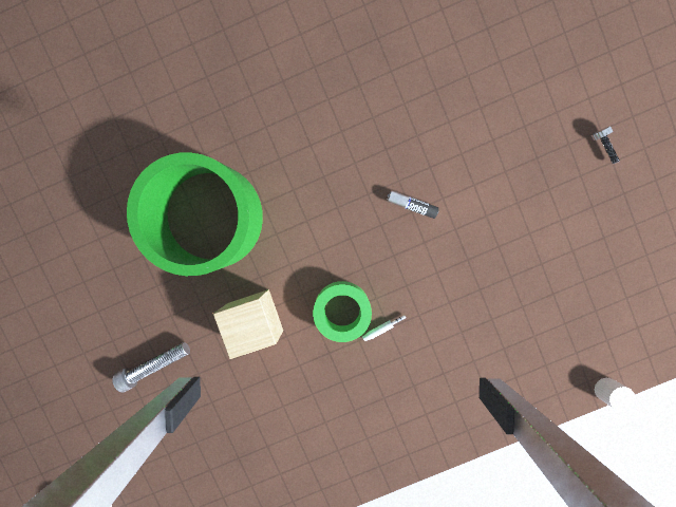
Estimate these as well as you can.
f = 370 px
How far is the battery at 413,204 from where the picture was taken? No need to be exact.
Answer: 31 centimeters
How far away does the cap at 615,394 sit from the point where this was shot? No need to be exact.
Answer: 31 centimeters
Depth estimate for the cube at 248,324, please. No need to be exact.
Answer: 29 centimeters
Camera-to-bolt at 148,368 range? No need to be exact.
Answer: 32 centimeters
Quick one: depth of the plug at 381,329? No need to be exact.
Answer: 32 centimeters
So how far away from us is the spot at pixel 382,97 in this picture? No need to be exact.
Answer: 31 centimeters
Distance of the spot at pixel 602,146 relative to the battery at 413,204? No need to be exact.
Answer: 17 centimeters
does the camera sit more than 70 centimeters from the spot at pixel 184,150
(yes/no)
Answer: no
